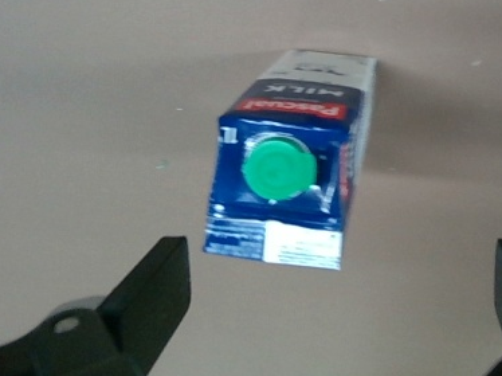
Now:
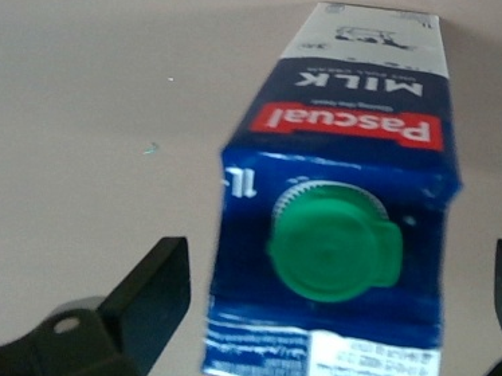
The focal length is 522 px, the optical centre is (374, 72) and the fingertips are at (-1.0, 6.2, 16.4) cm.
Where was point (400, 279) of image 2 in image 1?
[315, 189]
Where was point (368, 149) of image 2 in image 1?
[301, 119]
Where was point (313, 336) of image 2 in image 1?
[267, 224]
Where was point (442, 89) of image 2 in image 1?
[355, 94]
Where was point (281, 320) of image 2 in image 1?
[249, 215]
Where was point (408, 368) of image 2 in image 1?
[323, 244]
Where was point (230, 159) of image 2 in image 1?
[222, 122]
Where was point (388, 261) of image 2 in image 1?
[308, 177]
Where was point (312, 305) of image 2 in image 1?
[266, 206]
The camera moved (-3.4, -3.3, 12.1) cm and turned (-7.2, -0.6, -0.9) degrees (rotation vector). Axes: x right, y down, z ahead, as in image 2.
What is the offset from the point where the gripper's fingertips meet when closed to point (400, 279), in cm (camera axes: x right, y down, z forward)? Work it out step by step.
In image 1: (315, 189)
Lens distortion: small
Without the rotation = (315, 189) rotated by (7.2, 0.6, 0.9) degrees = (320, 121)
Disparity in y = 121 - 279 = -158 px
Pixels from centre = 121 - 72 = 49 px
Depth = (focal length * move down - pixels from centre * move ahead) / disparity = (522 * (-3.3) - 49 * 12.1) / (-158) = (-1722.6 - 592.9) / (-158) = -2315.5 / (-158) = 14.7 cm
Right of the camera = (x - centre x) * depth / focal length = (400 - 374) * 14.7 / 522 = 0.7 cm
Down from the camera = (y - centre y) * depth / focal length = (279 - 72) * 14.7 / 522 = 5.8 cm
Offset = (right, down, depth) - fingertips = (0.7, 5.8, 14.7) - (-1.0, 6.2, 16.4) = (1.7, -0.4, -1.7) cm
Between the fingers? yes
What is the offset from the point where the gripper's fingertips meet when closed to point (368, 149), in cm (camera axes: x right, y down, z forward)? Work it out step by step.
In image 1: (301, 119)
Lens distortion: small
Without the rotation = (301, 119) rotated by (7.2, 0.6, 0.9) degrees = (307, 52)
Disparity in y = 52 - 149 = -97 px
Pixels from centre = 52 - 72 = -20 px
Depth = (focal length * move down - pixels from centre * move ahead) / disparity = (522 * (-3.3) - (-20) * 12.1) / (-97) = (-1722.6 - (-242)) / (-97) = -1480.6 / (-97) = 15.3 cm
Right of the camera = (x - centre x) * depth / focal length = (368 - 374) * 15.3 / 522 = -0.2 cm
Down from the camera = (y - centre y) * depth / focal length = (149 - 72) * 15.3 / 522 = 2.3 cm
Offset = (right, down, depth) - fingertips = (-0.2, 2.3, 15.3) - (-1.0, 6.2, 16.4) = (0.8, -3.9, -1.1) cm
Between the fingers? no
